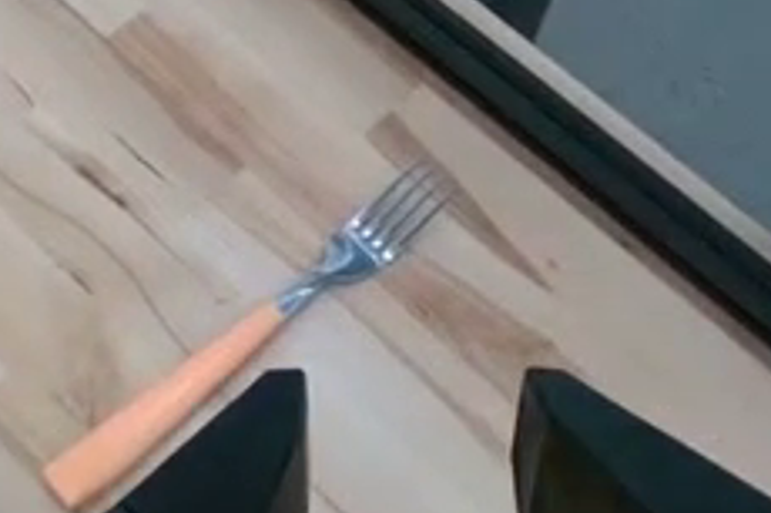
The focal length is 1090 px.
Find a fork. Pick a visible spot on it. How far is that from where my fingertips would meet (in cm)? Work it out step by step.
Where the fingertips would meet: at (414, 419), depth ≈ 10.9 cm
Fork: at (370, 243), depth ≈ 46.1 cm
Ahead = object depth − fingertip depth = 46.1 − 10.9 = 35.2 cm
Right of the fingertips ≈ 1.5 cm
Down from the fingertips ≈ -1.5 cm
Straight-line distance = √(ahead² + right² + down²) = √(35.2² + 1.5² + (-1.5)²) = 35.3 cm
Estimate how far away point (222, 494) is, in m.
0.076
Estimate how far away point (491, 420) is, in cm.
43.2
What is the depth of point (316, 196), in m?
0.470
